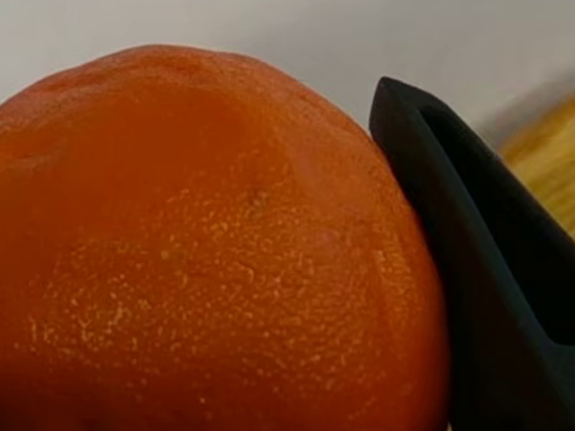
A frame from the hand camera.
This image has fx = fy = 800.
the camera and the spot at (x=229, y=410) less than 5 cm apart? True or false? False
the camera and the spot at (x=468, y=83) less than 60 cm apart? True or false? True
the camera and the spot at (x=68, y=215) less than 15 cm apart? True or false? True
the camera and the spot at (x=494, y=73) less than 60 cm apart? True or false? True
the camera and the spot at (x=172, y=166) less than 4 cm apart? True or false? False
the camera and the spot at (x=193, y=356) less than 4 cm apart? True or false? False
